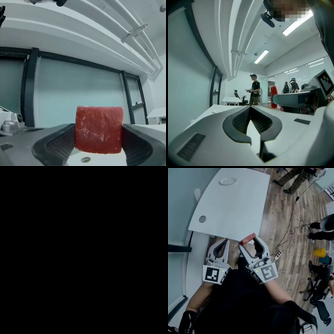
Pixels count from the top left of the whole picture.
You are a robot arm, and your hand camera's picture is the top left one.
Of the point at (116,28) and the point at (112,59), the one farther from the camera is the point at (112,59).
Seen from the camera, the point at (131,40) lies further off than the point at (78,45) by about 6 inches.
Behind the point at (73,41), at a greater camera distance, sits the point at (68,100), by 5 inches.
From the viewpoint of this photo, the point at (159,81) is 82 inches away.
